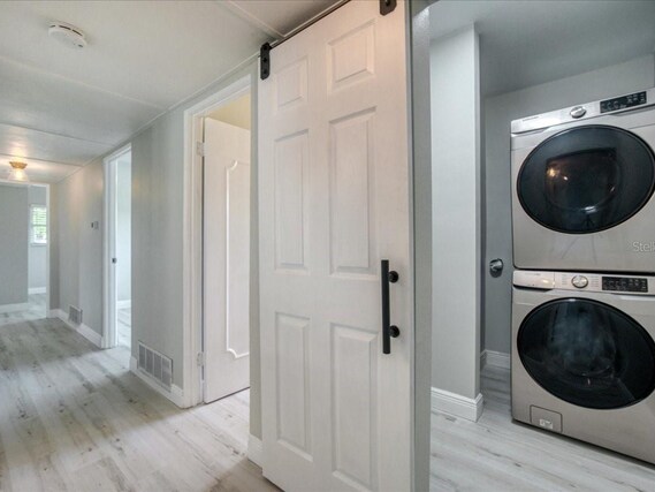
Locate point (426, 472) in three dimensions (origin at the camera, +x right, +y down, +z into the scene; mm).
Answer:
(367, 841, 1197)

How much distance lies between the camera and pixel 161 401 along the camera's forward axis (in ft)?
8.08

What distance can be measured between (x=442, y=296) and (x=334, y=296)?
48.8 inches

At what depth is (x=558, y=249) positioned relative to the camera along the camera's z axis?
1.97 meters

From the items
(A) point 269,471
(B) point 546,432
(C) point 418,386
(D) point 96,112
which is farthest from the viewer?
(D) point 96,112

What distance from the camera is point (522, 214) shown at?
2113 mm

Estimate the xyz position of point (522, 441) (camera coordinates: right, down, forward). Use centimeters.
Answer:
(115, 116, 192)

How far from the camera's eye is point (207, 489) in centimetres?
158

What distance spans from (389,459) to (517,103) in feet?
9.96

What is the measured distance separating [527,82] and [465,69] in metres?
1.01

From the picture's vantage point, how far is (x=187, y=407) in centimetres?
235

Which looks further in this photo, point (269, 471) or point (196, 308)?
point (196, 308)

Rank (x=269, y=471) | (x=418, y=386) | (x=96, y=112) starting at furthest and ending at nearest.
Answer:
1. (x=96, y=112)
2. (x=269, y=471)
3. (x=418, y=386)

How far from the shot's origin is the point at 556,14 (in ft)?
6.17

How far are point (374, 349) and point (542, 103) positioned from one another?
2761mm

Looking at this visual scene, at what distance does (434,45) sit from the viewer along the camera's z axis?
7.38 ft

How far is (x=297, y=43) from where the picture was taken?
1425 mm

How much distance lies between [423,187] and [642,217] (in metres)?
1.44

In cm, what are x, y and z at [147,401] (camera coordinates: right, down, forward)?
(-139, 120, 246)

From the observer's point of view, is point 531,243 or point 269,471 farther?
point 531,243

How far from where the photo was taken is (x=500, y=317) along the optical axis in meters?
3.01

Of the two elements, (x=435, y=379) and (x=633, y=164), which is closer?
(x=633, y=164)

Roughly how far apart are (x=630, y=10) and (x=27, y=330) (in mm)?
6905
